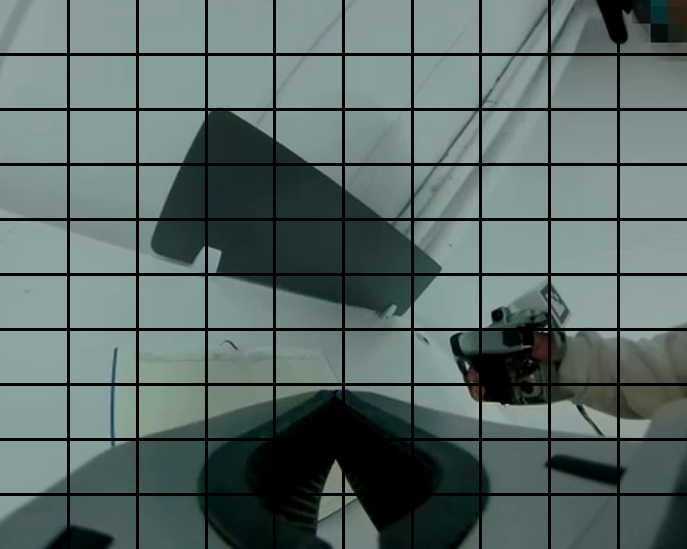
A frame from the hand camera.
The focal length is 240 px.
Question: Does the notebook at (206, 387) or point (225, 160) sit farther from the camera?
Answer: point (225, 160)

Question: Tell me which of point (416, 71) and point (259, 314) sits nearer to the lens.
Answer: point (259, 314)

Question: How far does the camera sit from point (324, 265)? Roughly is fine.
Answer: approx. 52 cm

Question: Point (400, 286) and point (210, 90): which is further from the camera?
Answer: point (400, 286)

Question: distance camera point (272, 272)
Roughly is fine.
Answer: approx. 45 cm

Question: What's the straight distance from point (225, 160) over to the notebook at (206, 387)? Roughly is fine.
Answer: approx. 29 cm

